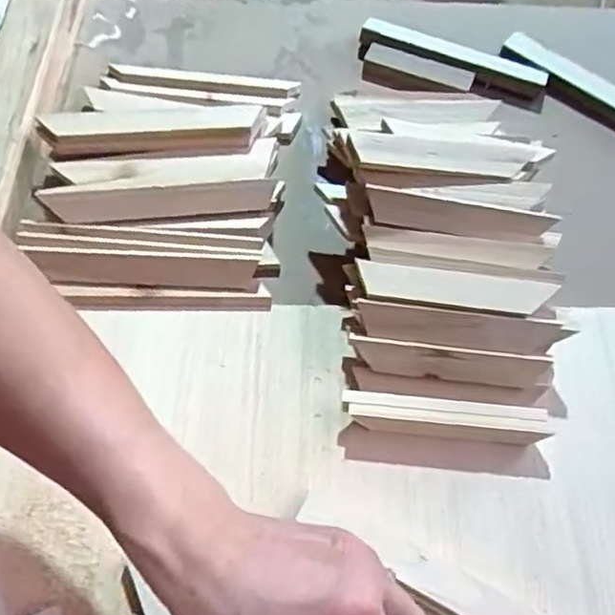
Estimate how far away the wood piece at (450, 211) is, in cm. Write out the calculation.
Opposite edges: (366, 199), (555, 224)
Real size ≈ 14.7 cm
Size in pixels = √((555 − 366)² + (224 − 199)²) = 191 px
Focal length ≈ 650 px
Depth = focal length × real size ÷ size in pixels = 650 × 14.7 ÷ 191 = 50.0 cm
